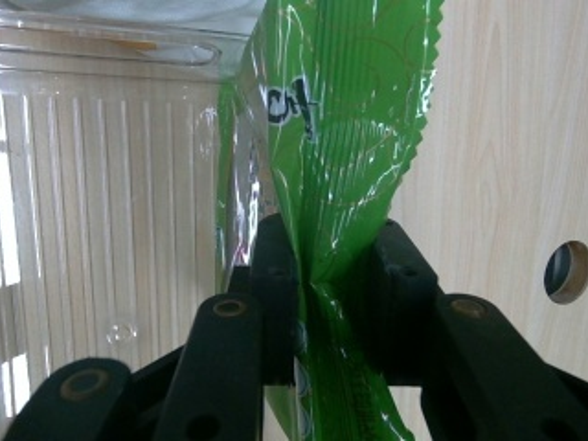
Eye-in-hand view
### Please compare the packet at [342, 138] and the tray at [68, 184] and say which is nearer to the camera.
packet

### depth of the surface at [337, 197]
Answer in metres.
0.08

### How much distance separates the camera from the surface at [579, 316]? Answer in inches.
12

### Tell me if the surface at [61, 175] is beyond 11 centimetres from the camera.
Yes

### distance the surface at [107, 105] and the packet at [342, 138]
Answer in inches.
6

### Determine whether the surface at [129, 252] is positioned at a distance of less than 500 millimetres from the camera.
Yes

